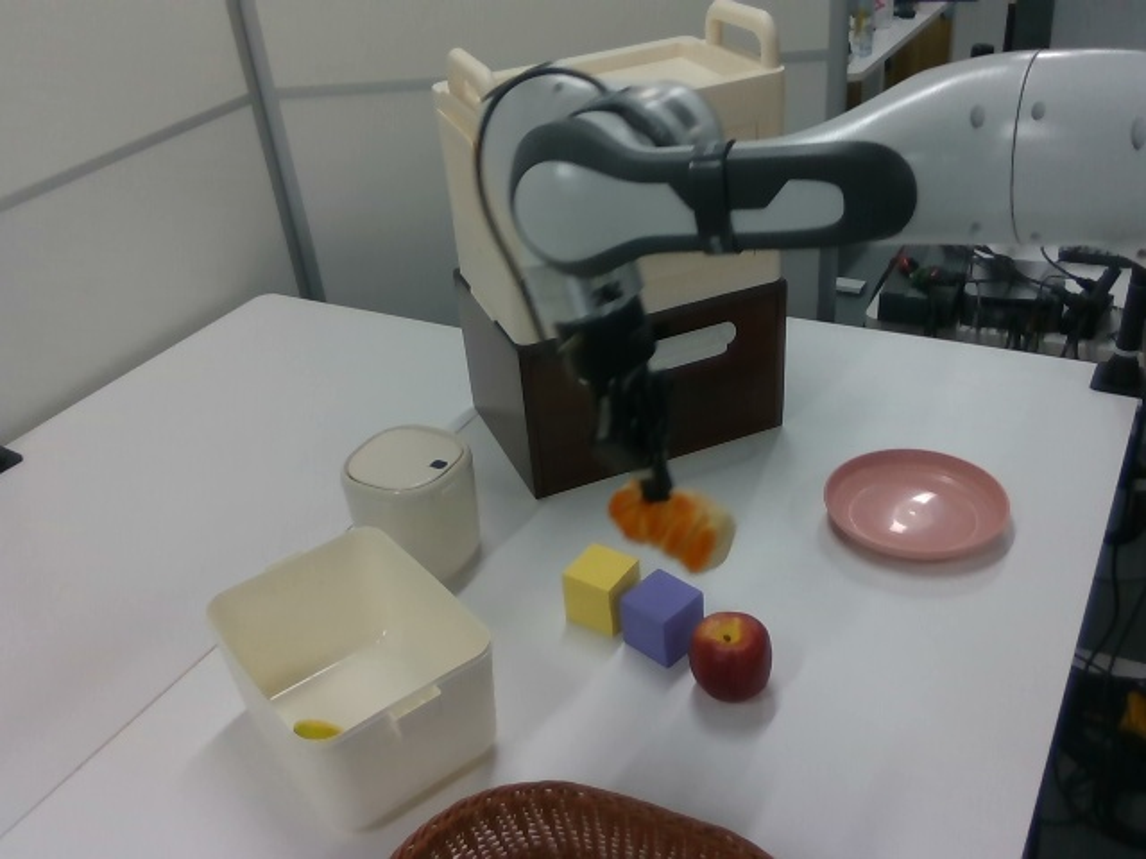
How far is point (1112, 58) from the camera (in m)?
0.588
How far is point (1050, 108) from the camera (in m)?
0.587
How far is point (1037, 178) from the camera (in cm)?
59.6
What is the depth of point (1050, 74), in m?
0.595
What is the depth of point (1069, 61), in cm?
59.6
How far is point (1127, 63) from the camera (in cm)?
58.2
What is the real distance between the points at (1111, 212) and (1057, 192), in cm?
3.0
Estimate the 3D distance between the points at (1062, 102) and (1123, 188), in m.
0.056
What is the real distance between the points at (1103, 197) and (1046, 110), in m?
0.056
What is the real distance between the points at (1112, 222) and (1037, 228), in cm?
3.9
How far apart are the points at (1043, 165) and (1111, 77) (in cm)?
5.4
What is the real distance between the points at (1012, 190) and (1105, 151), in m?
0.050
